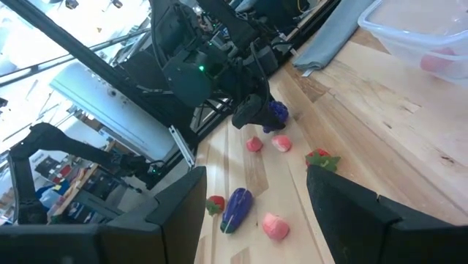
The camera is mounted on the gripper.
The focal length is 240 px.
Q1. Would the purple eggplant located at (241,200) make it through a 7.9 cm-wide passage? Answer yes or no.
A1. Yes

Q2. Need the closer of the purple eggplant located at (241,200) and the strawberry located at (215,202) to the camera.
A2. purple eggplant

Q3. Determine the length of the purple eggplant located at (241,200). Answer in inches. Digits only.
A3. 2.8

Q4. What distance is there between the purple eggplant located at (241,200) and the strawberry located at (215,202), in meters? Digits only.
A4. 0.079

